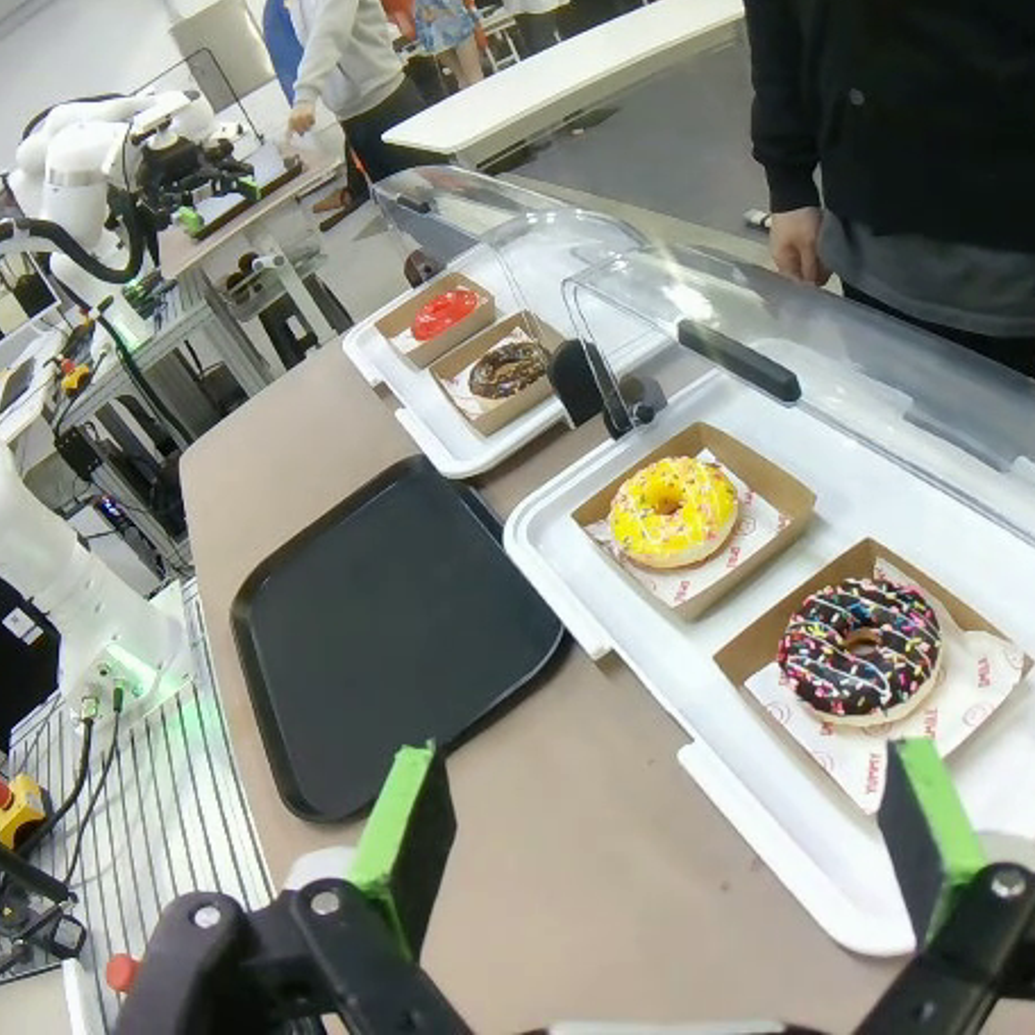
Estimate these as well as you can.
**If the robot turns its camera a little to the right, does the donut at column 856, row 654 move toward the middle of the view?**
Yes

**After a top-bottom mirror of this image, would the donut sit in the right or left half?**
Right

